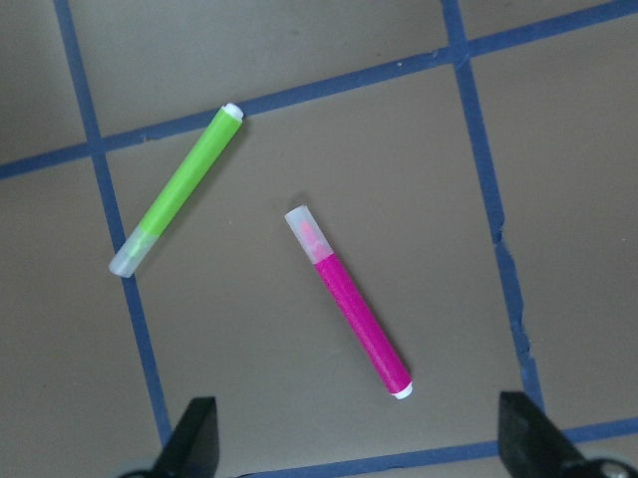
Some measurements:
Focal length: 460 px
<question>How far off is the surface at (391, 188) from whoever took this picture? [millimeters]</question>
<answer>About 283 millimeters.</answer>
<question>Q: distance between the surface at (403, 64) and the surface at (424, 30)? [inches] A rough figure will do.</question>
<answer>It's about 1 inch.</answer>
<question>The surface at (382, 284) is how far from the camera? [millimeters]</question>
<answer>Estimated at 287 millimeters.</answer>
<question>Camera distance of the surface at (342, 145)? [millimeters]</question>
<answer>Roughly 285 millimeters from the viewpoint.</answer>
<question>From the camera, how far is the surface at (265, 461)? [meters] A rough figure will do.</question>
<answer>I'd estimate 0.30 meters.</answer>
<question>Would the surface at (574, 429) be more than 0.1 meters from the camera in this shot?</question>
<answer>yes</answer>
